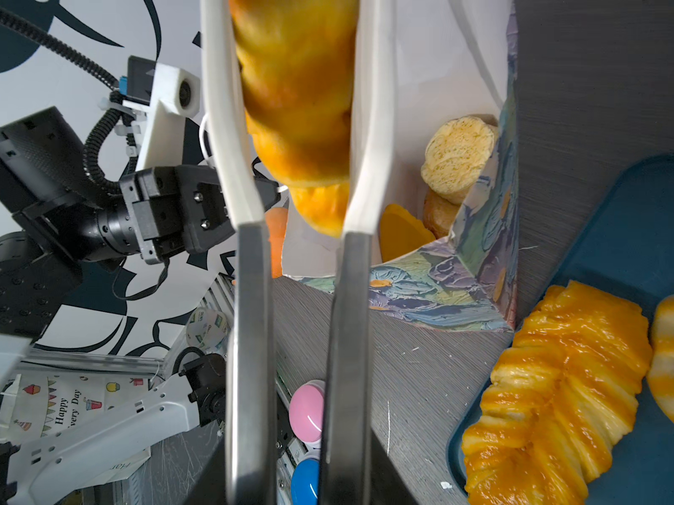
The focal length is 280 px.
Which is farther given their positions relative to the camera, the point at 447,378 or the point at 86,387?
the point at 86,387

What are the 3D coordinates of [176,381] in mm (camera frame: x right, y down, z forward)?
(-233, 175, 382)

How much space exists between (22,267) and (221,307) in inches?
18.63

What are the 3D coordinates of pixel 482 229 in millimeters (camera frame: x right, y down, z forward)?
(78, -12, 168)

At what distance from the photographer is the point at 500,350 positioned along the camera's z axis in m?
0.347

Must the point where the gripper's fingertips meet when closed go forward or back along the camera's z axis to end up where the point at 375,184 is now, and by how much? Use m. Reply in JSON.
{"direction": "back", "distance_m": 0.026}

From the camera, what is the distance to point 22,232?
209 mm

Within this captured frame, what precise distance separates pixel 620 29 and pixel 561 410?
416mm

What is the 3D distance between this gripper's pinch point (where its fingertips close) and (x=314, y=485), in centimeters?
36.9

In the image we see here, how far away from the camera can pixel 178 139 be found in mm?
226

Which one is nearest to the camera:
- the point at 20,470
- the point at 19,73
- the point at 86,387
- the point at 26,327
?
the point at 26,327

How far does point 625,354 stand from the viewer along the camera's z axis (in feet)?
0.887

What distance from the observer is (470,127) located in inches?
12.61

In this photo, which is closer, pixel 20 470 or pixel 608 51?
pixel 20 470

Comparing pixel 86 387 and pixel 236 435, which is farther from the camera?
pixel 86 387

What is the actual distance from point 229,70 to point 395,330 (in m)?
0.395

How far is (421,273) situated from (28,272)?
29.8 cm

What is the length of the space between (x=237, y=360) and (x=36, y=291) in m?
0.271

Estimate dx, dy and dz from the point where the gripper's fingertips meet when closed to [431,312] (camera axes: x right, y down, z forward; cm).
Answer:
(9.5, -0.1, 17.3)

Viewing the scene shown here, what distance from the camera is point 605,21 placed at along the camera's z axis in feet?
1.314

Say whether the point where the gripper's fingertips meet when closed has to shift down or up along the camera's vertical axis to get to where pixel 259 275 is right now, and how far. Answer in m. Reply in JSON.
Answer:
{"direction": "up", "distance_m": 0.047}

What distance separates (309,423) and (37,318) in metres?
0.342

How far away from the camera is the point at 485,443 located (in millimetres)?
295

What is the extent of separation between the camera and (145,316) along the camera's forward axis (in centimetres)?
62.5

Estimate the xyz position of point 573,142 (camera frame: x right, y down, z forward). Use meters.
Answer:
(0.273, -0.121, 0.375)

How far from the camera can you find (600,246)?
328 mm

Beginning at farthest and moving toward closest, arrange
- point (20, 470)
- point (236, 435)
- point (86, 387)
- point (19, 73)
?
point (86, 387)
point (19, 73)
point (20, 470)
point (236, 435)
